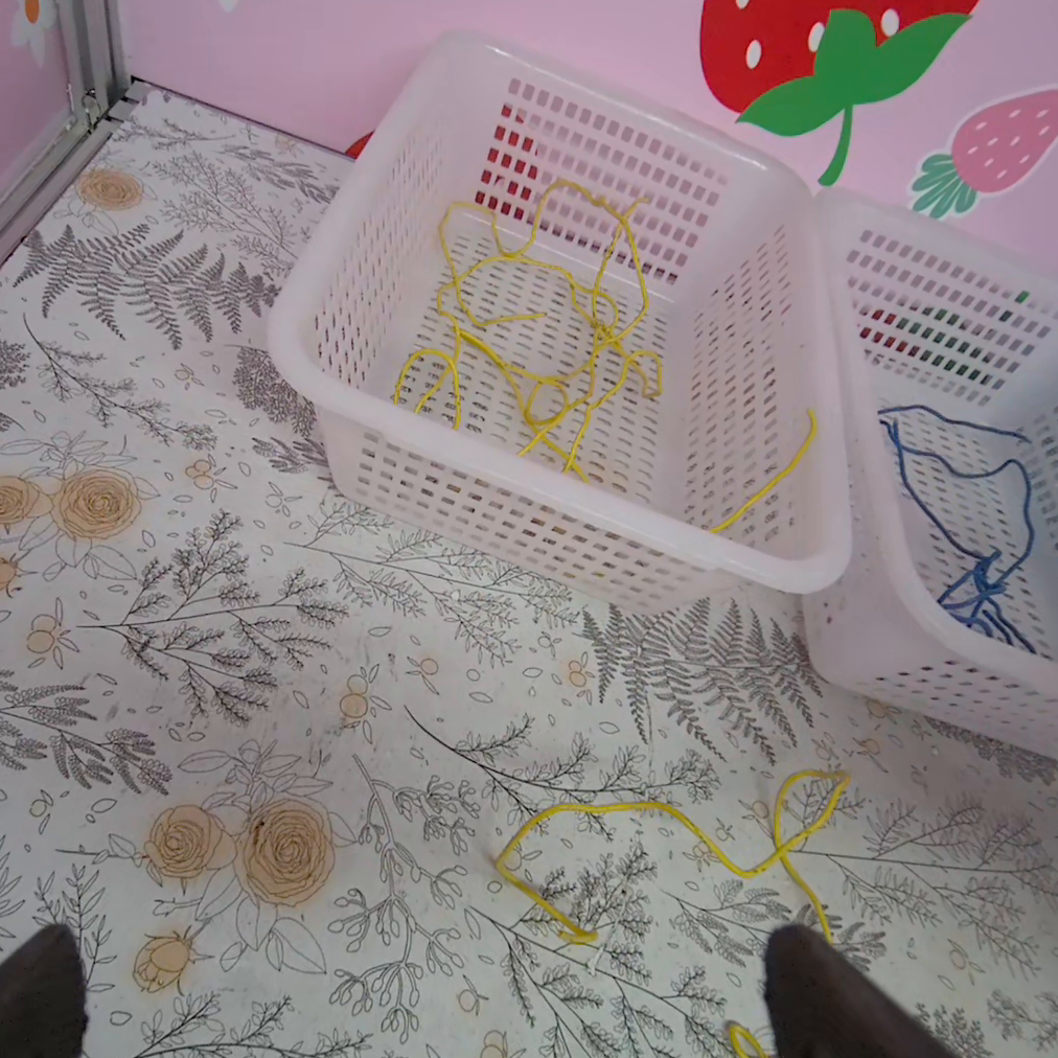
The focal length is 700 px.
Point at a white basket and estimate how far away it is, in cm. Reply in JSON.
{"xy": [497, 123], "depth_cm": 49.3}
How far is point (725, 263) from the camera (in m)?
0.507
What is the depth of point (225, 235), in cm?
46.7
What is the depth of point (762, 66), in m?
0.490
